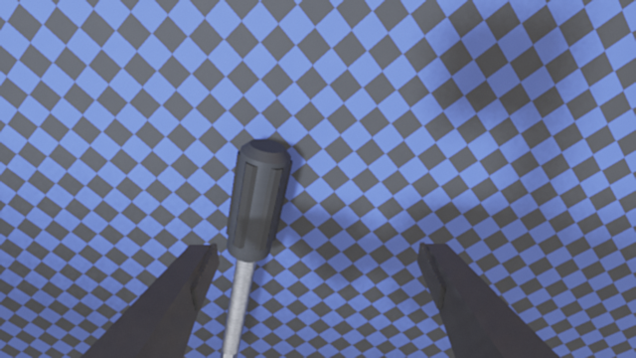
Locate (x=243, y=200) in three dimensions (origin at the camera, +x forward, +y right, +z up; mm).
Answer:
(127, -29, -8)

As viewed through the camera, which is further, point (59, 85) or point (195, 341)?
point (195, 341)

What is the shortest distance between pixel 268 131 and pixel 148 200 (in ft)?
0.219

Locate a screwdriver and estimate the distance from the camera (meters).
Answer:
[252, 224], 0.132 meters

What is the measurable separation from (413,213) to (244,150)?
81 millimetres

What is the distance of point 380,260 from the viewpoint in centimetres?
16.4

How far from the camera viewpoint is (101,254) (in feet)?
0.545

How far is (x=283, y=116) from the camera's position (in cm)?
13.3

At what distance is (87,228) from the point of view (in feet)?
0.523

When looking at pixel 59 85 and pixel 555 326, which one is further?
pixel 555 326

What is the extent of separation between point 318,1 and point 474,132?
0.079 meters

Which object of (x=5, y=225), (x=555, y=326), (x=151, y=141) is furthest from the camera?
(x=555, y=326)

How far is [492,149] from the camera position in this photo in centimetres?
13.7

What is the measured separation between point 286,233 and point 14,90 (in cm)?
12.5

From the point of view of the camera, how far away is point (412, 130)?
13.5 cm

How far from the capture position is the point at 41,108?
0.134 metres

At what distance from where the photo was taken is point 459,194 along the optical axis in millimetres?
147

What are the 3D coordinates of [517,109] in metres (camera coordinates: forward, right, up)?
(0.130, 0.079, 0.027)
